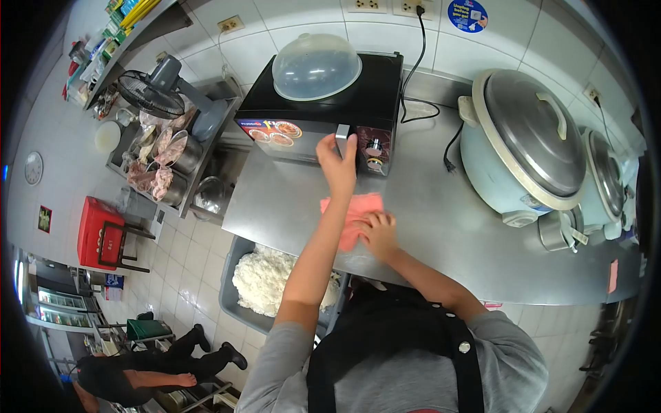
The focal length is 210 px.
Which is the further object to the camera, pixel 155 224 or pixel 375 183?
pixel 155 224

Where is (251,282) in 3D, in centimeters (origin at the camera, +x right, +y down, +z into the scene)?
(-30.0, 30.6, 73.8)

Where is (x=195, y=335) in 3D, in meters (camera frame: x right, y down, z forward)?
(-1.094, 1.076, 1.223)

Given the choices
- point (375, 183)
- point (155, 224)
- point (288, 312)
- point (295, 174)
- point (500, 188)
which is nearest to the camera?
point (288, 312)

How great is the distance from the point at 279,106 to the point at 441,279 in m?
0.59

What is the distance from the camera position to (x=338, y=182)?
0.40m

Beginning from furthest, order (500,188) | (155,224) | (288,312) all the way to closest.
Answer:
(155,224)
(500,188)
(288,312)

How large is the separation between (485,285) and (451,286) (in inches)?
9.34

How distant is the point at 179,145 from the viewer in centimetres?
77.0

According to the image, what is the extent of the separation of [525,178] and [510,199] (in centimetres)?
11.2

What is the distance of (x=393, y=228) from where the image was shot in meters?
0.54

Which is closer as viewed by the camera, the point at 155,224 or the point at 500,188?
the point at 500,188

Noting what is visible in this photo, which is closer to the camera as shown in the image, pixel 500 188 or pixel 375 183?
pixel 500 188

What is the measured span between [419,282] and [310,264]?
9.92 inches

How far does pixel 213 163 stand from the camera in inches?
62.02

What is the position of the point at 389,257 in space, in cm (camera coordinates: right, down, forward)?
(15.0, 13.5, 50.4)

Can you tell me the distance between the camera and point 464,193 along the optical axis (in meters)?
0.56

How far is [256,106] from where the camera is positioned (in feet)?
1.71

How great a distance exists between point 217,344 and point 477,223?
1883 millimetres

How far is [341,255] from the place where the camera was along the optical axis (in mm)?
600

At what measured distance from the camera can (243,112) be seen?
0.52 m

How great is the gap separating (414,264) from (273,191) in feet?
1.63

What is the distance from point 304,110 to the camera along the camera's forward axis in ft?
1.79
